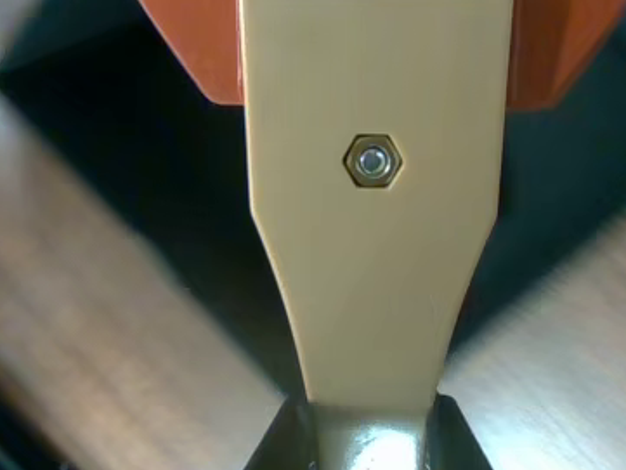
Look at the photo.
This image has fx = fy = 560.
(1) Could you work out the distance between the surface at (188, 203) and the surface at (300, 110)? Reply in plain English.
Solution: The vector from the surface at (188, 203) to the surface at (300, 110) has a length of 193 millimeters.
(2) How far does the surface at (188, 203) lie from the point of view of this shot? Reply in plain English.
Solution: The distance from the camera to the surface at (188, 203) comes out to 249 millimeters.
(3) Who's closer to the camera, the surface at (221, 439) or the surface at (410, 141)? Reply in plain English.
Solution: Checking the surface at (221, 439) against the surface at (410, 141), the one with less depth is the surface at (410, 141).
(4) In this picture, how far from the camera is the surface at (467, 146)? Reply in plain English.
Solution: Measured from the camera, the surface at (467, 146) is 62 millimeters away.
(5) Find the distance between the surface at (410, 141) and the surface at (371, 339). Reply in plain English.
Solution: distance from the surface at (410, 141) to the surface at (371, 339) is roughly 28 millimeters
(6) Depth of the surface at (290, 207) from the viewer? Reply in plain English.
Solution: The range from the camera to the surface at (290, 207) is 68 millimeters.
